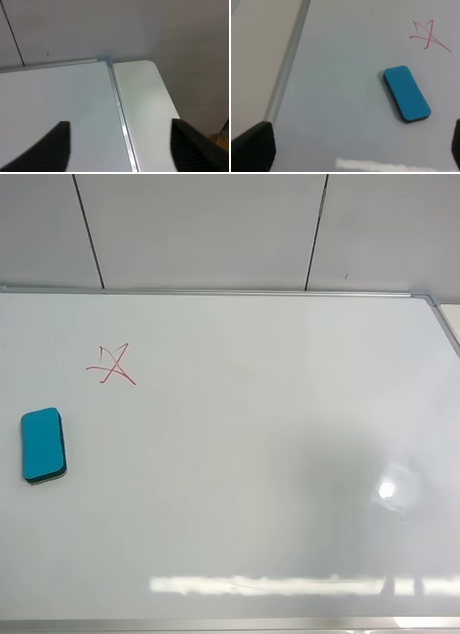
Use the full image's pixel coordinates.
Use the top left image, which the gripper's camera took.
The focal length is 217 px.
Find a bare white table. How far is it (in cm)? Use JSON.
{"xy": [143, 93], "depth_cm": 60.6}
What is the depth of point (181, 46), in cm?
70.2
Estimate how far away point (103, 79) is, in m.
0.636
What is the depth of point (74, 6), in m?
0.539
